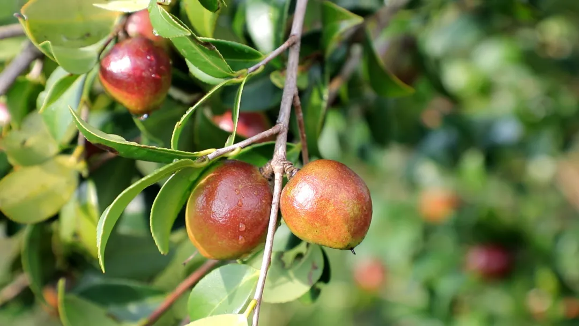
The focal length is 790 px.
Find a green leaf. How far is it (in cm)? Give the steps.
Position in the image: (127, 145)
Opposite edges: (73, 120), (199, 156)
Size in the image = √((199 - 73)² + (156 - 120)²) = 131 px
Physical size ≈ 4.6 cm
Depth = focal length × physical size / size in the image = 790 × 4.6 / 131 = 27.7 cm
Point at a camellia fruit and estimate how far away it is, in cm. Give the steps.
Position in the image: (229, 210)
Opposite edges: (213, 258), (244, 162)
Size in the image = √((244 - 213)² + (258 - 162)²) = 101 px
Physical size ≈ 3.8 cm
Depth = focal length × physical size / size in the image = 790 × 3.8 / 101 = 29.7 cm
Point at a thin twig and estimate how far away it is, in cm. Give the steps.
Position in the image: (246, 142)
Opposite edges: (204, 158), (282, 127)
Size in the image = √((282 - 204)² + (158 - 127)²) = 84 px
Physical size ≈ 3.1 cm
Depth = focal length × physical size / size in the image = 790 × 3.1 / 84 = 29.2 cm
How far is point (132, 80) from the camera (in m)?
0.322
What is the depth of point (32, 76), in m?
0.402
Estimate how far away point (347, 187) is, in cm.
28.6
